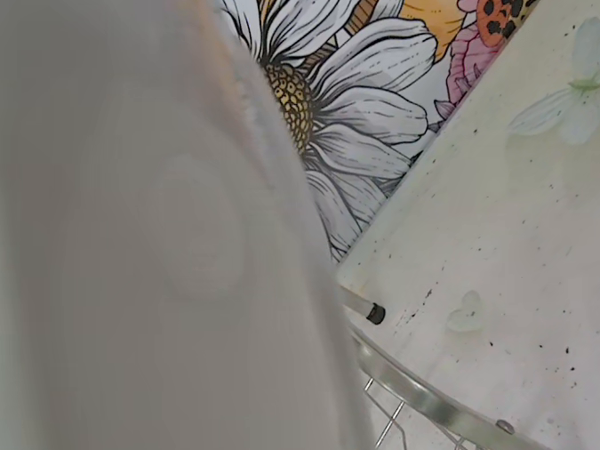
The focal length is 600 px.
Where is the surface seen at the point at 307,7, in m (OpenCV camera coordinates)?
(0.009, -0.164, 0.527)

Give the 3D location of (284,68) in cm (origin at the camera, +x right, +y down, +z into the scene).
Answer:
(-1.0, -12.2, 54.1)

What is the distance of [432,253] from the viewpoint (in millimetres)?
504

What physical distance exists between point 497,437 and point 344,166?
0.356m

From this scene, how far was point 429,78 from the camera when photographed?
0.582 meters

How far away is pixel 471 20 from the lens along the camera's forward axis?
57.0 cm

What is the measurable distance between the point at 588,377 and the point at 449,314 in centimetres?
13.2

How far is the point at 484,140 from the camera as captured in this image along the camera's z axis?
0.519 m

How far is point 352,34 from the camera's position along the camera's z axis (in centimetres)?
54.5

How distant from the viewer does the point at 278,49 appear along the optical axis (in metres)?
0.534

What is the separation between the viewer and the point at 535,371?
1.222 feet

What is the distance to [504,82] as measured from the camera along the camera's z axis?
533 mm

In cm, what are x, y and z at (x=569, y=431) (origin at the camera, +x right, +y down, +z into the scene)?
(16.2, 11.6, 33.4)

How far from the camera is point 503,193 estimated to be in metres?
0.470
